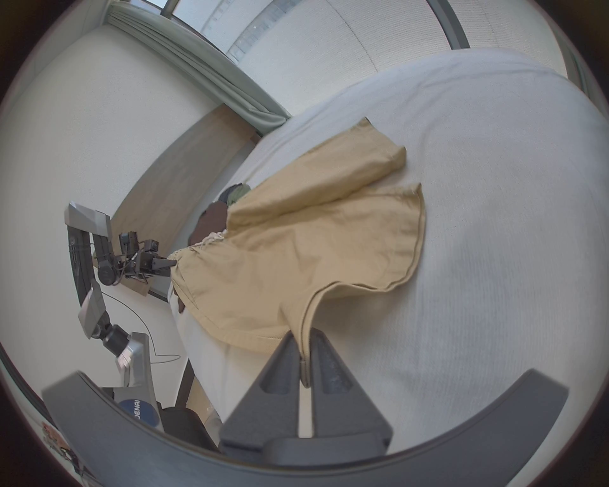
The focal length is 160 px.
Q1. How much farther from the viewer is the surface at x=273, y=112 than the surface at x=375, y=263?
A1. 91.1cm

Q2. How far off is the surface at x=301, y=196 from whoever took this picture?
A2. 25.0cm

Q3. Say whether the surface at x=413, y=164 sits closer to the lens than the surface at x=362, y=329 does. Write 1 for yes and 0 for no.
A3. 0

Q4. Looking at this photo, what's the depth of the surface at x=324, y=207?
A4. 24.1cm

